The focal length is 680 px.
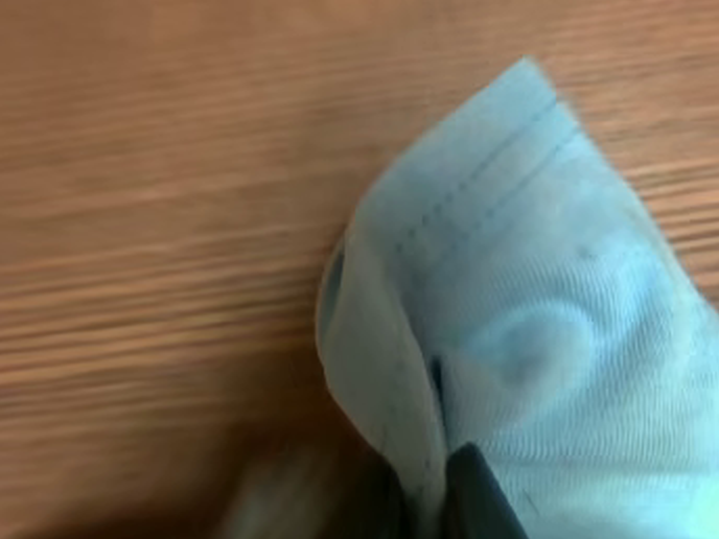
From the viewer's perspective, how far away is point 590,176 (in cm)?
16.3

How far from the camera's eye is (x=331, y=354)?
0.558 feet

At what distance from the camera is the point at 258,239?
6.86 inches

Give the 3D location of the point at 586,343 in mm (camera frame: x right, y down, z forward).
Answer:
(55, 18, 162)

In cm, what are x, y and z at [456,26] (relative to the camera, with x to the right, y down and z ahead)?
(2.5, -6.2, 16.9)

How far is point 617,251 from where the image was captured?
161 mm

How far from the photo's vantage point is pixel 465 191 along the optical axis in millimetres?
166

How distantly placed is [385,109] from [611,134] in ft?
0.189

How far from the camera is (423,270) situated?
0.166 meters

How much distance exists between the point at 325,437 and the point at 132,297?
6.0 cm

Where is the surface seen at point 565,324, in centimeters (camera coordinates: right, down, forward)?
(5.0, 1.3, 16.2)

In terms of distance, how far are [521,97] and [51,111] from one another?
120 millimetres

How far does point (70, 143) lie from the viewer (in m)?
0.179

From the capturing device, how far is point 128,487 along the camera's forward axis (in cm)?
17.7

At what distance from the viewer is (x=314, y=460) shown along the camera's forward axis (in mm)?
172

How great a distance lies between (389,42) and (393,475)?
4.77 inches

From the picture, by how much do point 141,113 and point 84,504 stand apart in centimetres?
9.9
